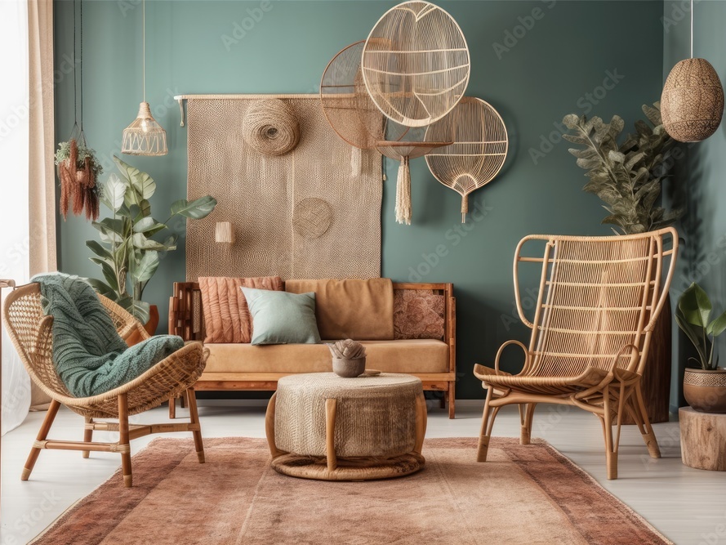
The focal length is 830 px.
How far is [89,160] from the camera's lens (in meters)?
5.27

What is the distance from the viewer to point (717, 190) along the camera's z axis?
494 cm

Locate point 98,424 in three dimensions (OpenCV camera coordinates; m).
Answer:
(-1.20, 0.69, 3.74)

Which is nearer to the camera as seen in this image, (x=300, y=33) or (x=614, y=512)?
(x=614, y=512)

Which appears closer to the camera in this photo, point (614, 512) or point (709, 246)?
point (614, 512)

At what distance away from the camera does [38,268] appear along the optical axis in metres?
5.36

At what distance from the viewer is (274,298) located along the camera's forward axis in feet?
17.6

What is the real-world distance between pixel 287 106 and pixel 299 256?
3.50ft

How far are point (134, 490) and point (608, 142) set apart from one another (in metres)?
3.54

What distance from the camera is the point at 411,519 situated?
2.95 meters

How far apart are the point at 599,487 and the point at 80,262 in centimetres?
399

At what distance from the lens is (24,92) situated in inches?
200

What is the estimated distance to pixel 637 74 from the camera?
5.88 meters

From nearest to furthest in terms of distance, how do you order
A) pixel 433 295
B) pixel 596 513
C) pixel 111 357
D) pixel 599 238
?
pixel 596 513
pixel 111 357
pixel 599 238
pixel 433 295

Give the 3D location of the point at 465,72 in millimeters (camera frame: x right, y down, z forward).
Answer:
(667, -1308, 5420)

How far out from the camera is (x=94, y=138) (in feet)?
19.3

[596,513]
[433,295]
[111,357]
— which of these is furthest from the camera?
[433,295]

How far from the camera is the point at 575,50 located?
5888 millimetres

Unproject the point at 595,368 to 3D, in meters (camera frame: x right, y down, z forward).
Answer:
(1.01, 0.42, 3.60)

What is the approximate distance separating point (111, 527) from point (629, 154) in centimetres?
381

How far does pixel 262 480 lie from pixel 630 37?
13.7 ft

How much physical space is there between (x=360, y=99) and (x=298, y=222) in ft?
3.17

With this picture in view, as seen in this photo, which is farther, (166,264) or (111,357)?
(166,264)
